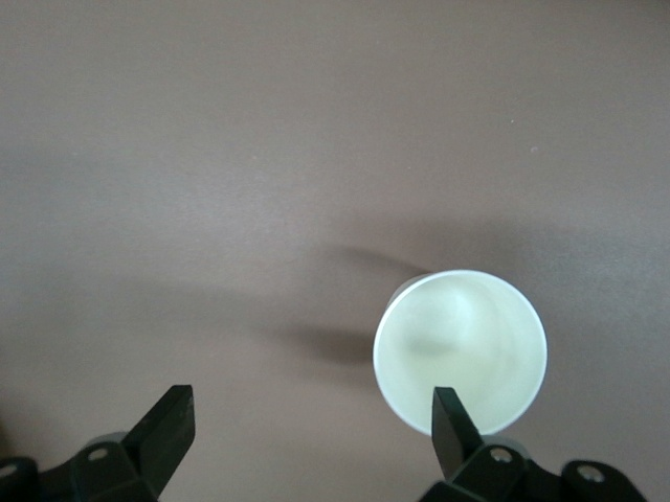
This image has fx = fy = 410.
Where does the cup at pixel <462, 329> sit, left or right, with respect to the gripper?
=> Right.
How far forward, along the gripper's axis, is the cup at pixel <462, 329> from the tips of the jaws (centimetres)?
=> 8.8 centimetres.
